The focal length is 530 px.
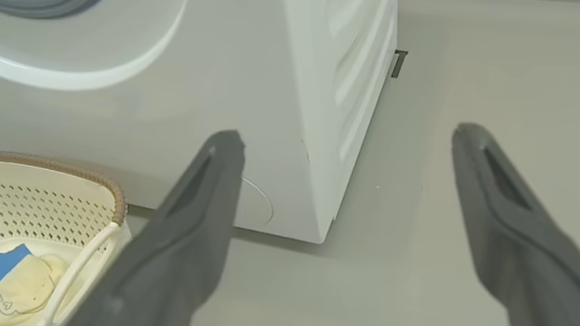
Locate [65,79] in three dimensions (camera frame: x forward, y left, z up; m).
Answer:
(0.597, 0.238, 0.091)

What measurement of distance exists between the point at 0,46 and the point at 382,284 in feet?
1.667

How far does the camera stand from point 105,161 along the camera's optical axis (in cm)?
68.0

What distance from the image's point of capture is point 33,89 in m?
0.615

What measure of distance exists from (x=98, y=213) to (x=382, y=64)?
0.439 metres

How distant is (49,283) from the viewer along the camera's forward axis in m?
0.650

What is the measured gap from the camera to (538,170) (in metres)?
0.708

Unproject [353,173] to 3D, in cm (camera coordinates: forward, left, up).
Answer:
(75.1, -9.3, -1.6)

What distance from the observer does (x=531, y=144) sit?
73.9 centimetres

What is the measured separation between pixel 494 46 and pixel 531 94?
0.134m

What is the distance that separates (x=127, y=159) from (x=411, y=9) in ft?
2.024

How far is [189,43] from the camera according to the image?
0.476 meters

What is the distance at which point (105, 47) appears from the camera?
0.549m

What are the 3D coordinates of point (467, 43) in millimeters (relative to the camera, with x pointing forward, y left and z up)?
(906, -321, 210)

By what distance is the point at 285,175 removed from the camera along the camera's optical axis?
22.65 inches

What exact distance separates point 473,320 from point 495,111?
1.105 ft

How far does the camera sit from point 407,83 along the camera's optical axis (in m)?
0.858
